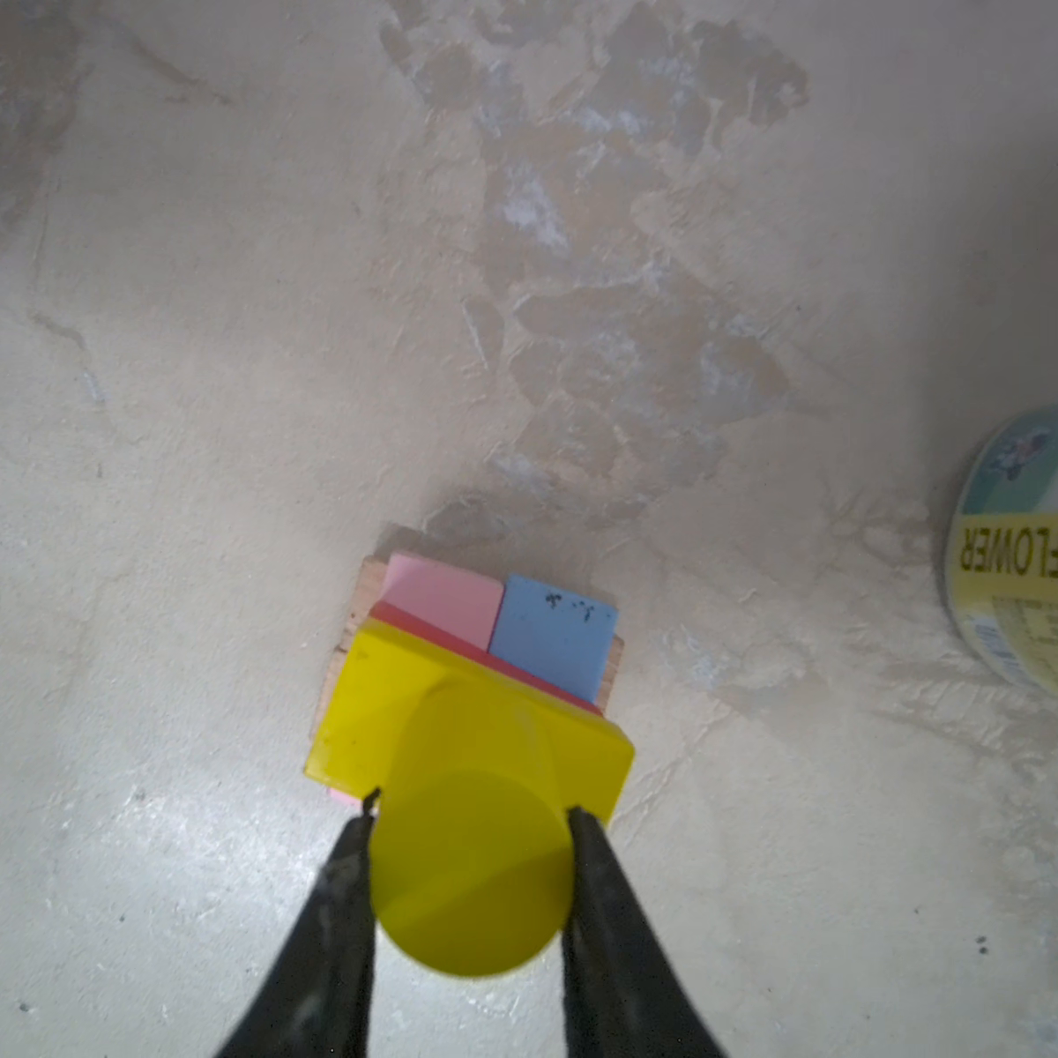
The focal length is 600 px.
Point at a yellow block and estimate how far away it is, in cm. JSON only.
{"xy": [485, 758], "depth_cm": 8.8}
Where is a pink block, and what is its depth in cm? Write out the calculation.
Pixel: (450, 597)
Opposite edges: (384, 578), (496, 618)
Apparent span = √((496 − 384)² + (618 − 578)²) = 119 px
Real span ≈ 2.9 cm
Distance = focal length × real span ÷ apparent span = 600 × 2.9 ÷ 119 = 14.6 cm
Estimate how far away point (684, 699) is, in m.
0.18
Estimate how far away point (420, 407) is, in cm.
17.8
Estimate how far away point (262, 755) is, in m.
0.18
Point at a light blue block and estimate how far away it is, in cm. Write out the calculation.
Pixel: (555, 629)
Opposite edges: (498, 619), (607, 656)
Apparent span = √((607 − 498)² + (656 − 619)²) = 115 px
Real span ≈ 2.9 cm
Distance = focal length × real span ÷ apparent span = 600 × 2.9 ÷ 115 = 15.1 cm
